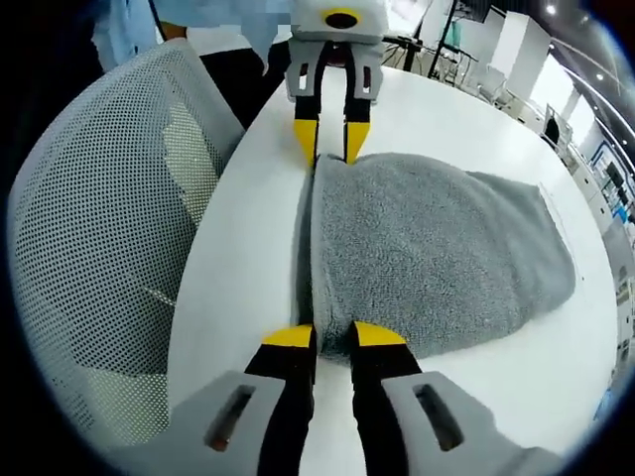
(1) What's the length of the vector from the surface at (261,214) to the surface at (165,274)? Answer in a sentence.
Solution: They're about 10.5 centimetres apart.
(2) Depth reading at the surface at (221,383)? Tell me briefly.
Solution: Around 4.9 centimetres.
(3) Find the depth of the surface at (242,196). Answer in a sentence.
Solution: That's 17.3 centimetres.
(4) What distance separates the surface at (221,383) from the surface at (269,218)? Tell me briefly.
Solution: Around 13.0 centimetres.
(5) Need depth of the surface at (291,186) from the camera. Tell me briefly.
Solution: Depth: 18.2 centimetres.
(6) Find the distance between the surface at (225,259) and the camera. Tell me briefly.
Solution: 14.2 centimetres, roughly.
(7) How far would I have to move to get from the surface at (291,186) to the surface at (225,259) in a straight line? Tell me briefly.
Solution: Somewhere around 8.5 centimetres.
